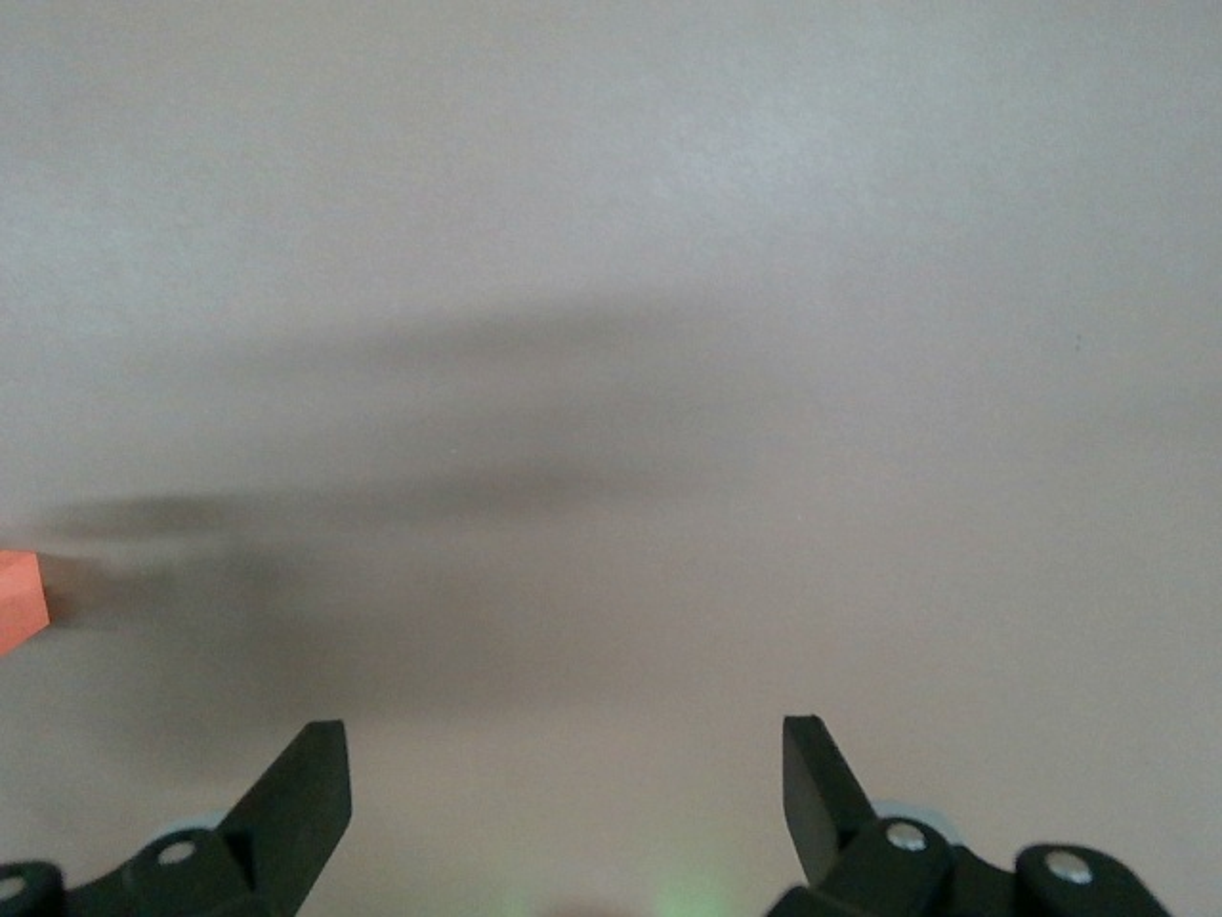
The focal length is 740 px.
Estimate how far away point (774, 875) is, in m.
0.64
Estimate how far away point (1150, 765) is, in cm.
58.9
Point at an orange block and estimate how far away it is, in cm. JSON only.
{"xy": [23, 602], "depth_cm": 56.4}
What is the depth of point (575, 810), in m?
0.63
